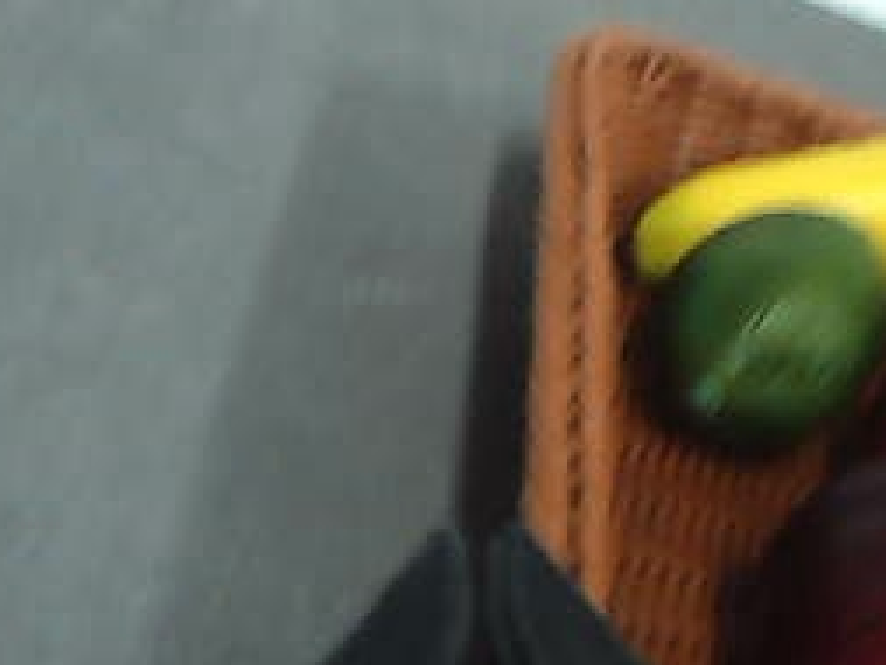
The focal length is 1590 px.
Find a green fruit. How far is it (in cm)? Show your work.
Location: (779, 316)
Edge pixels: (711, 236), (830, 414)
Size in the image = √((830 − 711)² + (414 − 236)²) = 214 px
Real size ≈ 5.3 cm
Distance = focal length × real size / size in the image = 1590 × 5.3 / 214 = 39.4 cm
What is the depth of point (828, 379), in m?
0.39
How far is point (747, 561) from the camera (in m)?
0.38
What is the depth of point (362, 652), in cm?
10.0
